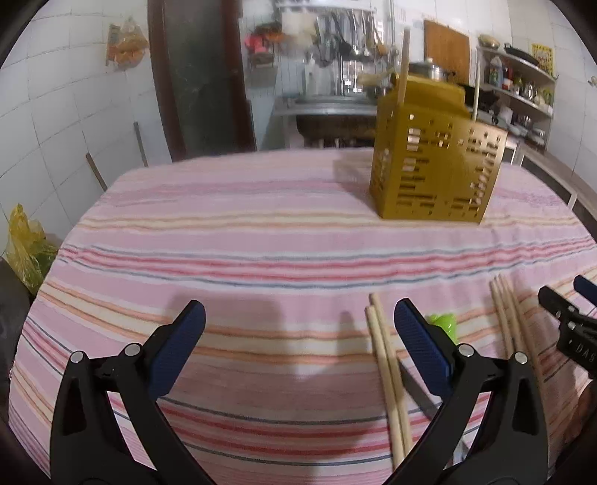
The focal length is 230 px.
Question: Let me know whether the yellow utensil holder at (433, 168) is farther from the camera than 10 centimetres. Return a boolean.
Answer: True

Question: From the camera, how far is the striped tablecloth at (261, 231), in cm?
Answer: Approx. 23.7 centimetres

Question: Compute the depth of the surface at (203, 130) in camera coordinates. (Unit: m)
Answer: Approx. 1.380 metres

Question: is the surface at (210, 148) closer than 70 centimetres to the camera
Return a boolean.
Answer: False

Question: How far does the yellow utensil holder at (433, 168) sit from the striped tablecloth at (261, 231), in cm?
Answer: Approx. 19.4 centimetres

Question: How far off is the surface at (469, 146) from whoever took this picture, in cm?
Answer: Approx. 18.0 centimetres

